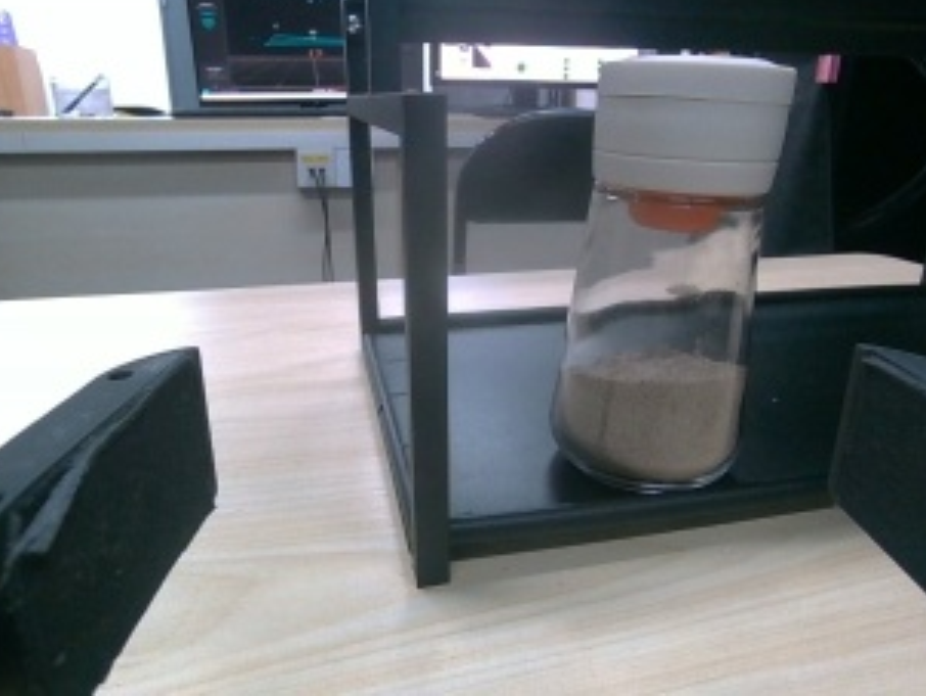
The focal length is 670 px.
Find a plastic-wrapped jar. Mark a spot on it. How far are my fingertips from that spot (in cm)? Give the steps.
Where the fingertips would meet: at (513, 375), depth ~ 11.4 cm
Plastic-wrapped jar: at (694, 111), depth ~ 19.1 cm
Forward = object depth - fingertip depth = 19.1 - 11.4 = 7.7 cm
Right of the fingertips ~ 5.9 cm
Down from the fingertips ~ -7.1 cm
Straight-line distance = sqrt(forward**2 + right**2 + down**2) = sqrt(7.7**2 + 5.9**2 + (-7.1)**2) = 12.0 cm
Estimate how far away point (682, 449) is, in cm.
23.9
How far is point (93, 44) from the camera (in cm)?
323.3
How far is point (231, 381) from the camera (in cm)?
37.2
